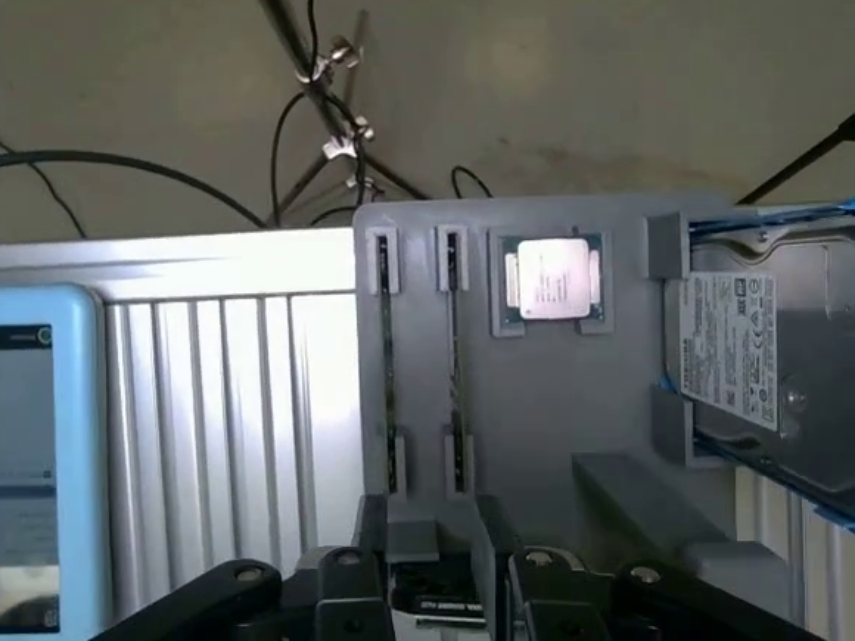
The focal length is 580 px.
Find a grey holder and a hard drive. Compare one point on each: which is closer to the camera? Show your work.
Grey holder: at (531, 420), depth ≈ 32.1 cm
Hard drive: at (759, 361), depth ≈ 23.0 cm
Comparison: 23.0 < 32.1
Answer: hard drive
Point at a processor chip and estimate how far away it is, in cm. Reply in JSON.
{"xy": [553, 283], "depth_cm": 30.6}
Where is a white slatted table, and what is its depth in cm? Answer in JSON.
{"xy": [236, 405], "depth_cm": 33.2}
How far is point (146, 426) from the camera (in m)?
0.33
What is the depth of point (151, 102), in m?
1.16
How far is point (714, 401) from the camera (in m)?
0.26
